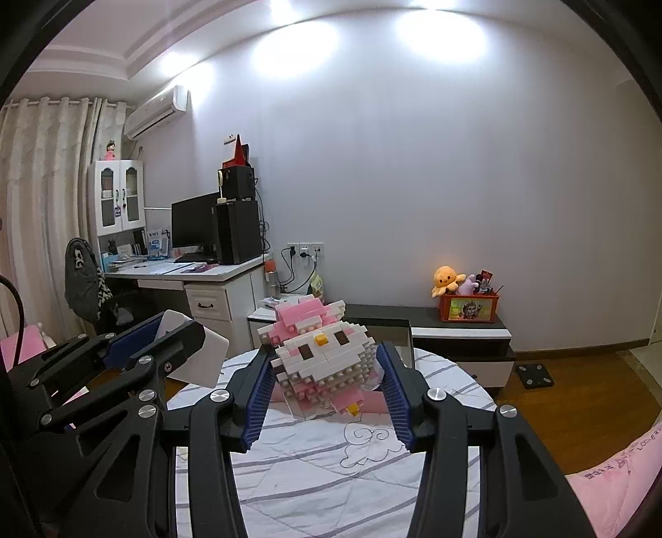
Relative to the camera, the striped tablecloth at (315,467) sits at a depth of 0.8 feet.
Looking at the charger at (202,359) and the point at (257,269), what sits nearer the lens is the charger at (202,359).
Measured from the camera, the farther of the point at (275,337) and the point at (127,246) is the point at (127,246).
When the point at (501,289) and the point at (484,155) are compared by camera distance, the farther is the point at (501,289).
